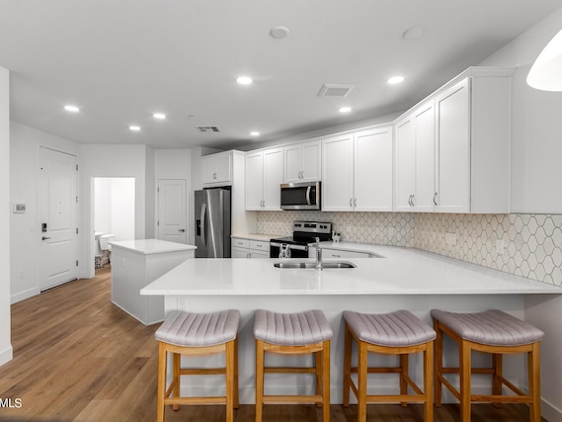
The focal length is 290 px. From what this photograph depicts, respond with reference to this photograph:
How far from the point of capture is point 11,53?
2189 millimetres

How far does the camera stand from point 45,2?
5.37 feet

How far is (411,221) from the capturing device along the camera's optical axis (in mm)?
3697

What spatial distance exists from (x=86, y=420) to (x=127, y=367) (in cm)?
66

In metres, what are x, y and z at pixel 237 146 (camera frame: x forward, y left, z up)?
(5.66, 0.86, 1.25)

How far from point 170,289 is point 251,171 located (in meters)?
3.58

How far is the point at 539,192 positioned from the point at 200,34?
2.48 metres

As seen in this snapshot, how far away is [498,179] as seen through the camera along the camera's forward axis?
2180 mm

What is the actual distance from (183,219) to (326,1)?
15.9 feet

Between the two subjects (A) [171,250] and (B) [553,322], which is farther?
(A) [171,250]

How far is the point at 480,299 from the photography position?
2.08 meters

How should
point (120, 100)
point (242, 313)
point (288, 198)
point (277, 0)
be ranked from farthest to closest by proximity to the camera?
1. point (288, 198)
2. point (120, 100)
3. point (242, 313)
4. point (277, 0)

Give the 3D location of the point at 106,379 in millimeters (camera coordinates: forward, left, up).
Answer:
(2292, 1408, -1349)

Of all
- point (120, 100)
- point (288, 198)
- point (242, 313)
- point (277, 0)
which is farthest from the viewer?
point (288, 198)

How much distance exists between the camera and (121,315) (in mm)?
3637

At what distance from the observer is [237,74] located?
103 inches

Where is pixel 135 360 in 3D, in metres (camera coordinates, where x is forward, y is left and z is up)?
(2.60, 1.32, -1.36)

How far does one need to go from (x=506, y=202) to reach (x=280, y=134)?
133 inches

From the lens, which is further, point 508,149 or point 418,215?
point 418,215

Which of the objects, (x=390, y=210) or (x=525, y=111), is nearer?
(x=525, y=111)

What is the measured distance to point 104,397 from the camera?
6.75ft

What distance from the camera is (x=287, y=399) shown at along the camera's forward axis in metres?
1.68

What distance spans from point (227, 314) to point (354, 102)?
8.85 ft
